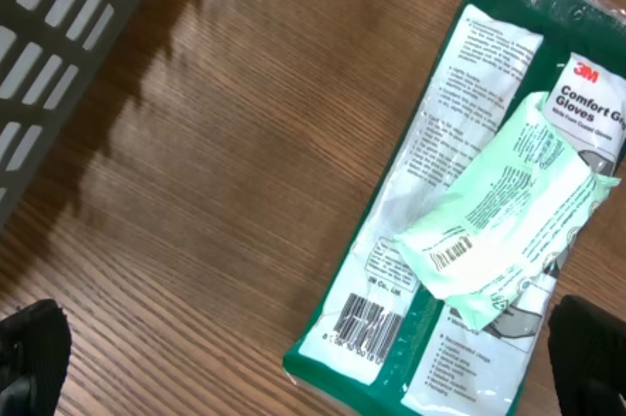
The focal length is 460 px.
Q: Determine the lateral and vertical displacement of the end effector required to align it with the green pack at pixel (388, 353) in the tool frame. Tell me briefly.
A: You'd move 46mm to the right and 148mm down.
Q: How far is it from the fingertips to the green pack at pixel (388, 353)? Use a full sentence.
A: Measured from the fingertips, the green pack at pixel (388, 353) is 197mm away.
